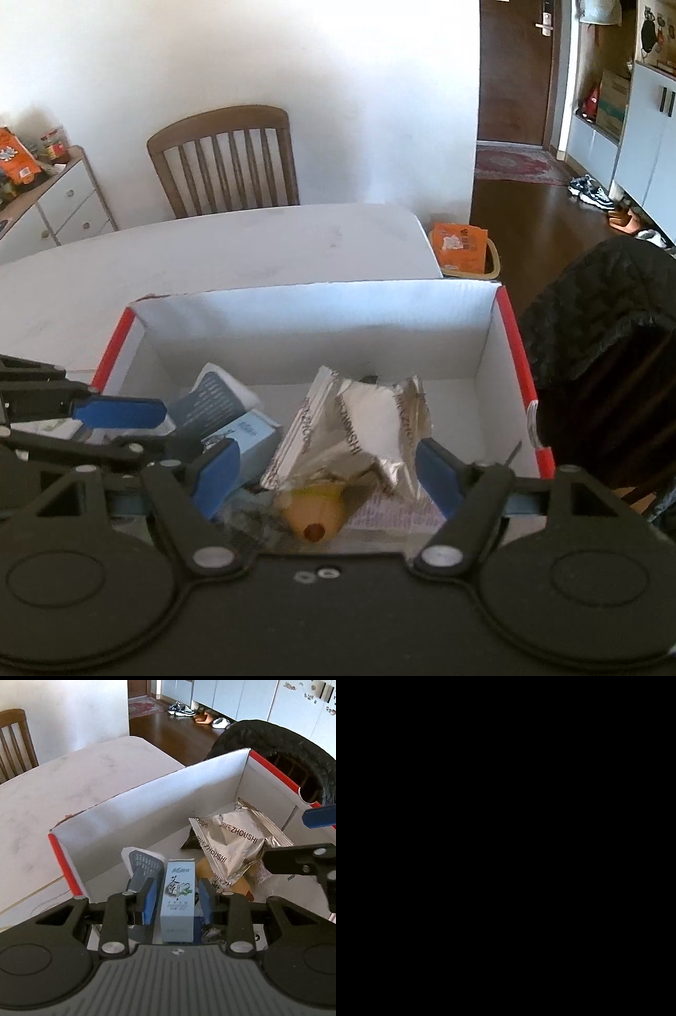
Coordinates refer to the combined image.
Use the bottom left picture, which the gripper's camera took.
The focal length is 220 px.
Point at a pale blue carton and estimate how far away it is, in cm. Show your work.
Position in the image: (178, 893)
Edge pixels: (162, 900), (194, 901)
Size in the image = sqrt((194 - 162)**2 + (901 - 900)**2) = 32 px
Physical size ~ 3.0 cm
Distance from the camera = focal length * physical size / size in the image = 220 * 3.0 / 32 = 20.6 cm
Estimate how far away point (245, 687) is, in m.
1.64
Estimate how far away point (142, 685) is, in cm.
256.1
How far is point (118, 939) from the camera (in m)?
0.06
